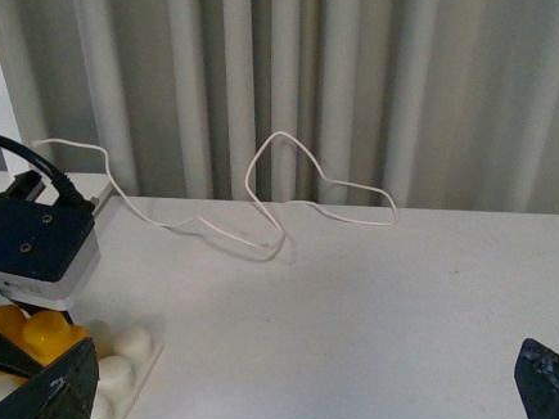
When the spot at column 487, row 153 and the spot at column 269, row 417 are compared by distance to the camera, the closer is the spot at column 269, row 417.
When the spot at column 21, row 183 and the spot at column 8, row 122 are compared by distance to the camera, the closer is the spot at column 21, row 183.
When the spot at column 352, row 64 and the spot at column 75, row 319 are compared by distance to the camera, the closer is the spot at column 75, row 319.
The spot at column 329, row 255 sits 19 inches from the camera.
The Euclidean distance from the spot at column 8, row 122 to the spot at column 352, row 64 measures 15 inches.
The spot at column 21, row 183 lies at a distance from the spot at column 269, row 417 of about 8 inches.
